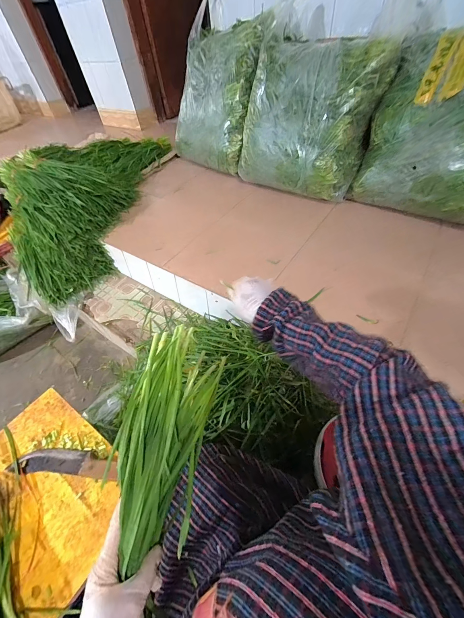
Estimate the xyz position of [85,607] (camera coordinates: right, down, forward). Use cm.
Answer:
(-14.1, 28.9, 25.1)

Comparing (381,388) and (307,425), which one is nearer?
(381,388)

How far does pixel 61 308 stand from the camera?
1139 millimetres

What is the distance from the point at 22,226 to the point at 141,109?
1776 mm

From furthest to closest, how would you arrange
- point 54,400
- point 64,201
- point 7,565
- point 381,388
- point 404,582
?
point 64,201 > point 54,400 > point 7,565 > point 381,388 > point 404,582

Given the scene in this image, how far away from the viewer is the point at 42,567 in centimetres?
42.5

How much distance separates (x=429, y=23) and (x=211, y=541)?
1702 millimetres

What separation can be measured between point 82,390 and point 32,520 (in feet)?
2.15

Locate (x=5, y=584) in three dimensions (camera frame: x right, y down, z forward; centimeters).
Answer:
(-34.8, 42.4, 39.9)

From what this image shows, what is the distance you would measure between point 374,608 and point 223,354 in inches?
20.13

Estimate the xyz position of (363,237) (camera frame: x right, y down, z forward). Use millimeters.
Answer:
(621, -340, 1227)

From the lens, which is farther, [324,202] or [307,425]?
[324,202]

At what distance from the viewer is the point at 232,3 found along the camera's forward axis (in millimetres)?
1330

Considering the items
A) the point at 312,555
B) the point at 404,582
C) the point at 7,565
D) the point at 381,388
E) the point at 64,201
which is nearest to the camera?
the point at 404,582

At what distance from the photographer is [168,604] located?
0.40 meters

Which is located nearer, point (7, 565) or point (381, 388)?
point (381, 388)

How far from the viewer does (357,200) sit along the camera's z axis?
1.18 metres

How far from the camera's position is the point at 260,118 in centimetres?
114.1

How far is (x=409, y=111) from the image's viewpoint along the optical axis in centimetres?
90.4

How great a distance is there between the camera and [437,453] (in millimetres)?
220

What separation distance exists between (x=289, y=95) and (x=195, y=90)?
636 millimetres

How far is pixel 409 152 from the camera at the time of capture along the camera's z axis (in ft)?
3.10

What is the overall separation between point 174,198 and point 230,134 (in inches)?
16.95
